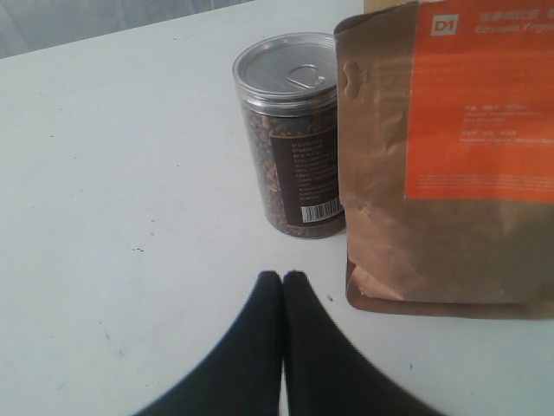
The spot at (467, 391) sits 22 cm from the camera.
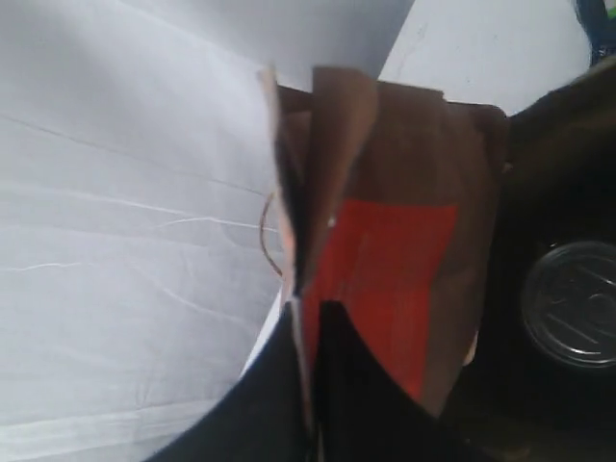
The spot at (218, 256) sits 68 cm from the camera.
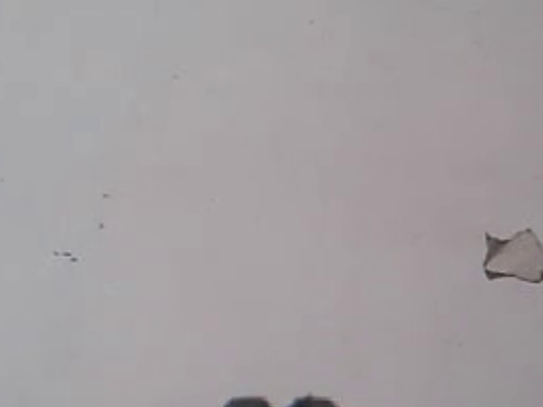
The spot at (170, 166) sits 33 cm from the camera.
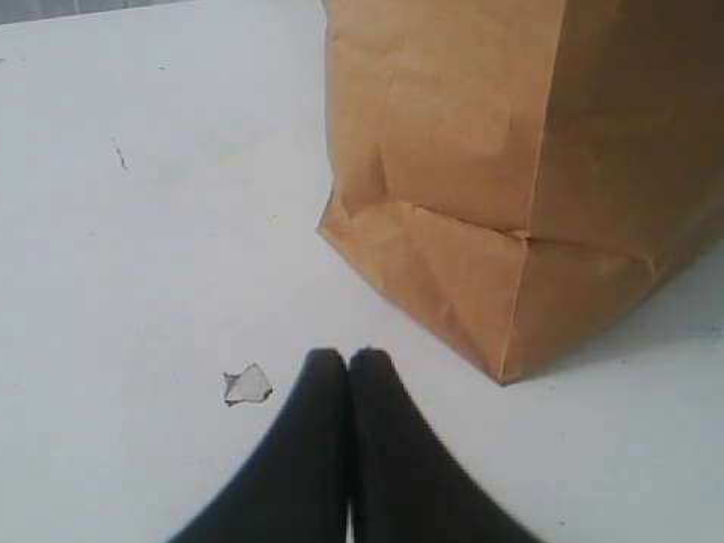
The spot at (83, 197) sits 42 cm from the camera.
